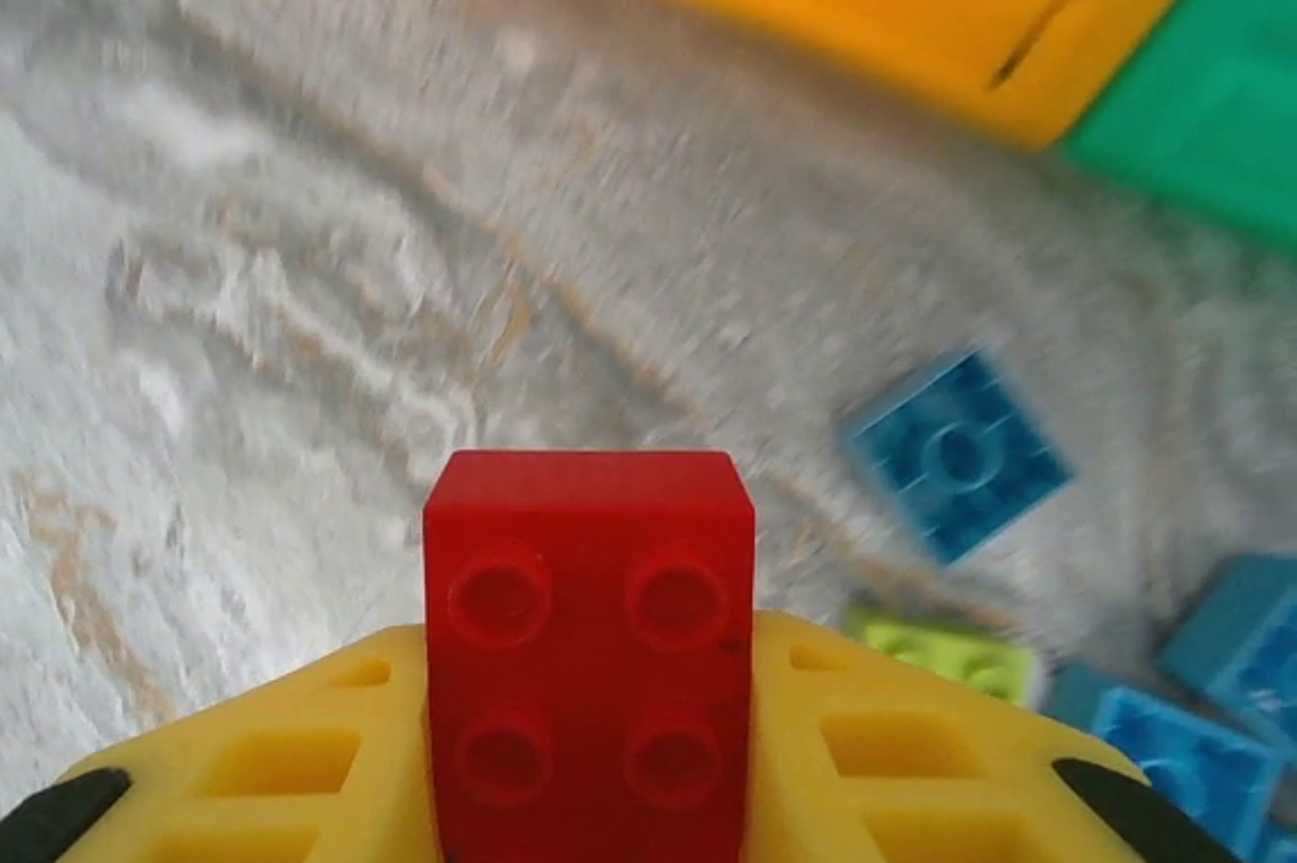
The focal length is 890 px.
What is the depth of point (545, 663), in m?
0.08
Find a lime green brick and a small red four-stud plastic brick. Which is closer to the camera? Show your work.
Lime green brick: pixel (1004, 669), depth ≈ 16.9 cm
Small red four-stud plastic brick: pixel (586, 574), depth ≈ 7.8 cm
Comparison: 7.8 < 16.9
Closer to the camera: small red four-stud plastic brick
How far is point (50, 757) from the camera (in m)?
0.20
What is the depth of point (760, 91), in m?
0.20
